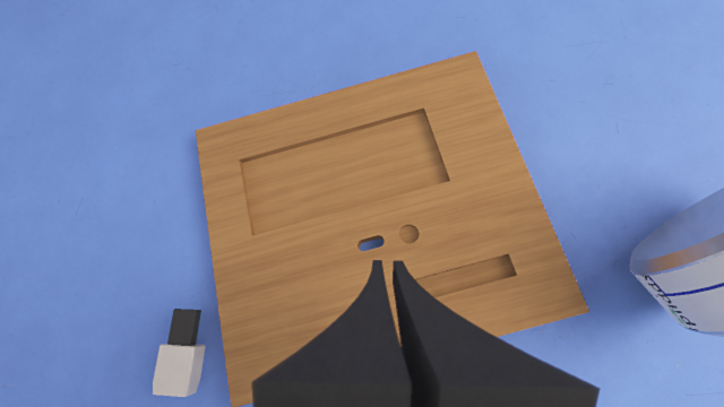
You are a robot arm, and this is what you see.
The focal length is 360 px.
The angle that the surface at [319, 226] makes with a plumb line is 90 deg.
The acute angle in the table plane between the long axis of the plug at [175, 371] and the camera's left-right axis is 87 deg.
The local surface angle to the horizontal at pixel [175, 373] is 0 deg.
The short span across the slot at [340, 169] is 2 inches.
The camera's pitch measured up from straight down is 18 deg.
